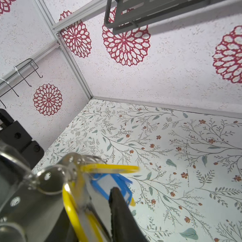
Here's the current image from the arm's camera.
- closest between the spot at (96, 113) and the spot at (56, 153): spot at (56, 153)
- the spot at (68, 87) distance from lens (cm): 79.6
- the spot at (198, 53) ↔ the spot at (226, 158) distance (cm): 29.0
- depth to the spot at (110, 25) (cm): 37.9
